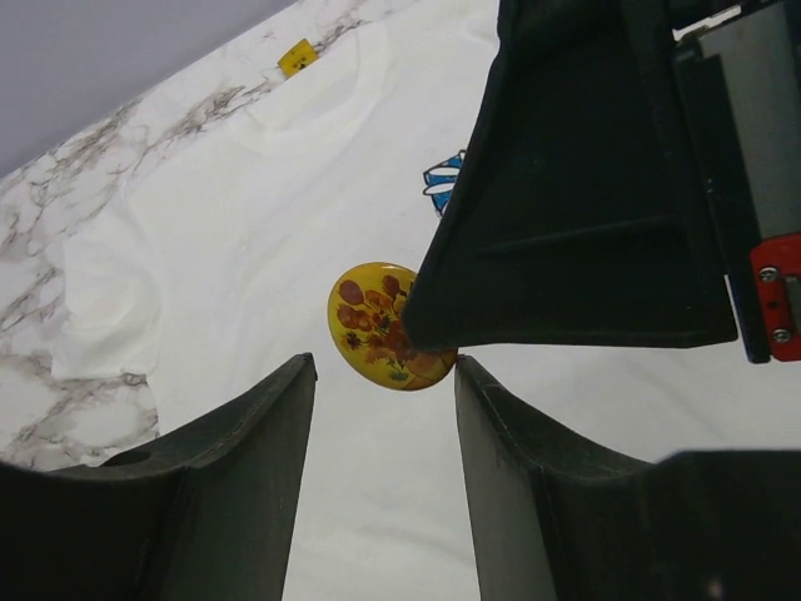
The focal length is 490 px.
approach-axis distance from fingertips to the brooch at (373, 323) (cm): 1.2
